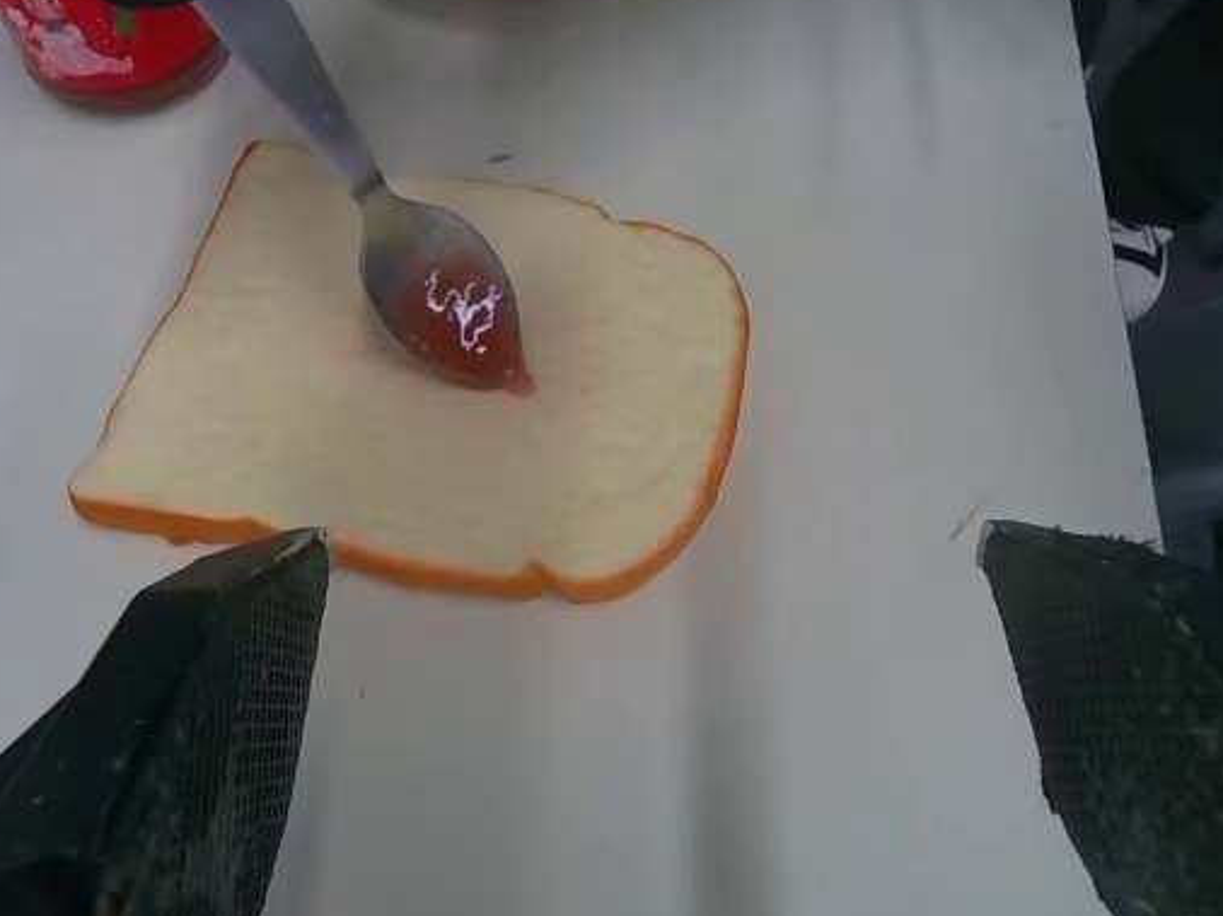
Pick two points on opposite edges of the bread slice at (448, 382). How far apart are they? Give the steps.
Physical size ≈ 13.7 cm
Endpoints: (161, 328), (734, 436)
Size in the image = √((734 − 161)² + (436 − 328)²) = 583 px
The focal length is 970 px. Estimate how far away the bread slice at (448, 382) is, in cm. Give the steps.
Depth = focal length × physical size / size in the image = 970 × 13.7 / 583 = 22.8 cm
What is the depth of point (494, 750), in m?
0.191
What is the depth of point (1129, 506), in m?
0.215
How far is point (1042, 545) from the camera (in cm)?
8.9
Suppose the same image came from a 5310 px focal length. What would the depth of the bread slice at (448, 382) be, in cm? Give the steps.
Depth = focal length × physical size / size in the image = 5310 × 13.7 / 583 = 124.8 cm
